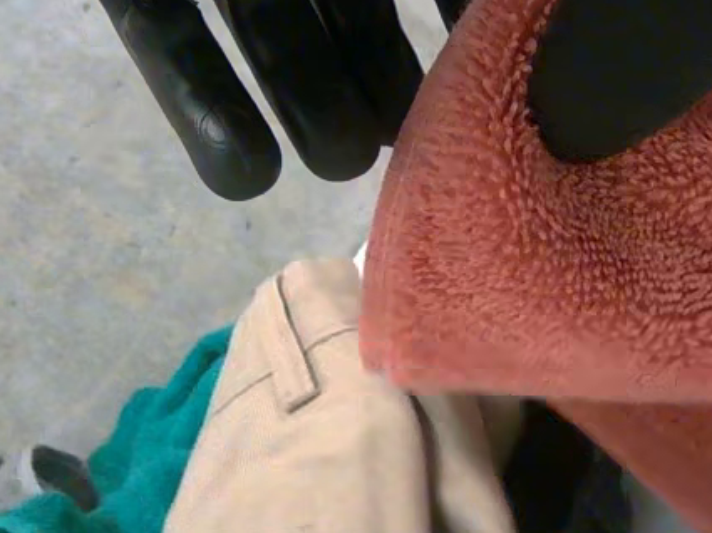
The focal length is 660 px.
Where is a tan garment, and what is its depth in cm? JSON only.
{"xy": [324, 475], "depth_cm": 19.1}
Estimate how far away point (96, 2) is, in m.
0.549
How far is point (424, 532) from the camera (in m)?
0.170
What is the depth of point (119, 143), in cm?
56.1
